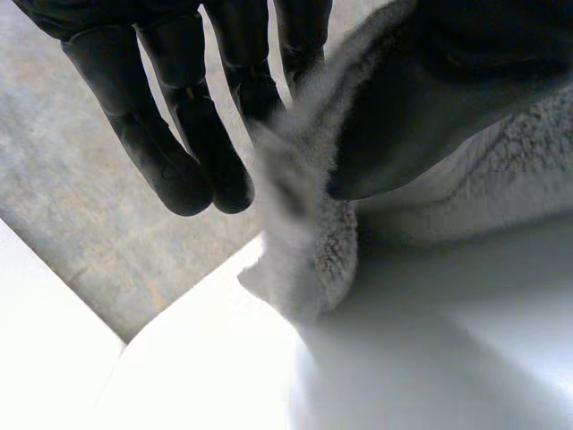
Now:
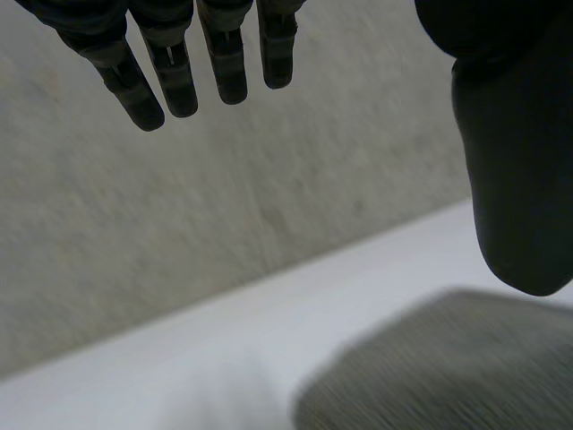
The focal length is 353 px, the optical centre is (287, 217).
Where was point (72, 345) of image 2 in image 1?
[224, 252]
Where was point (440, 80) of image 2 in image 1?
out of view
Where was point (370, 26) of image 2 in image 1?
out of view
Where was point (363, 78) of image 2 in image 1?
out of view
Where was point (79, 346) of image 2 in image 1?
[230, 252]
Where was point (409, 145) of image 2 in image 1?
out of view
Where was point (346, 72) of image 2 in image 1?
out of view
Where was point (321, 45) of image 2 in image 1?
out of view
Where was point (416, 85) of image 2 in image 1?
out of view
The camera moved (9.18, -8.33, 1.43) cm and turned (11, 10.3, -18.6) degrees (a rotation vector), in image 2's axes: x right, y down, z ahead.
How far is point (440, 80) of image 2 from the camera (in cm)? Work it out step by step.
In image 1: out of view, so can't triangulate
Depth ≈ 77.8 cm
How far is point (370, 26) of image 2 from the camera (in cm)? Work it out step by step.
In image 1: out of view, so can't triangulate
Depth ≈ 70.9 cm
